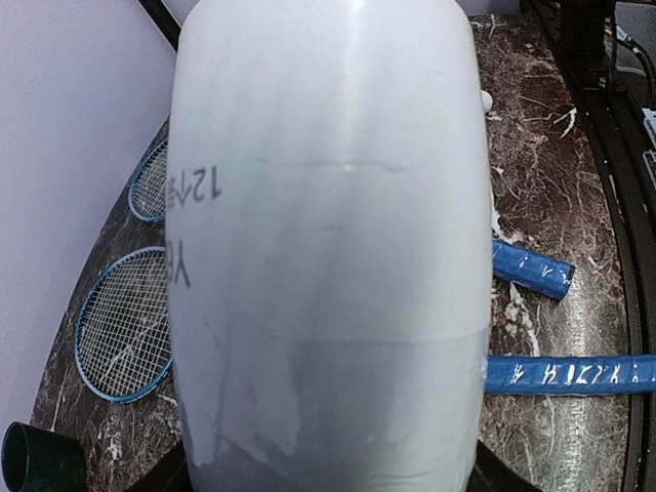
Determine the additional camera distance of the spot at <128, 141> over the spot at <600, 326>. (Unit: inches) Round it. Answer: 16 inches
The spot at <147, 183> is how far from the camera in inches? Round it. Answer: 21 inches
Which is the more distant of the spot at <514, 182> and the spot at <509, 16>? Answer: the spot at <509, 16>
Which object, the spot at <275, 290> or the spot at <31, 349>, has more distance to the camera? Answer: the spot at <31, 349>
Can you measure the spot at <128, 141> to the spot at <600, 326> in inches? Round it. Answer: 30 inches
